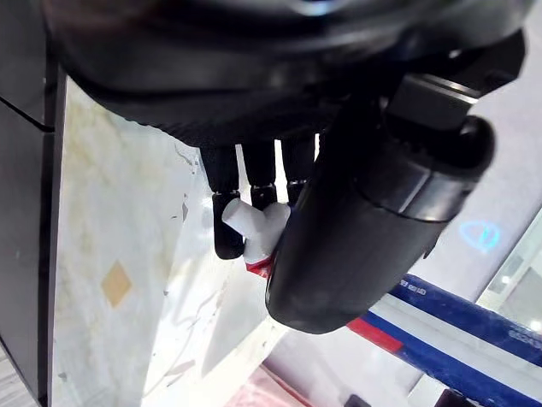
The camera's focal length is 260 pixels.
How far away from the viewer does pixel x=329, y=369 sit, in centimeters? 65.8
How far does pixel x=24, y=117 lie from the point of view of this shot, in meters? 0.258
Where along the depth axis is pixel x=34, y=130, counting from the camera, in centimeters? 24.7
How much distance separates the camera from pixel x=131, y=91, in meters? 0.061
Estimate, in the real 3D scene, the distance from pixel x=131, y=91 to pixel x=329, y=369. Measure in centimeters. 77.6
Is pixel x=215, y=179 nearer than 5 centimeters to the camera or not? No
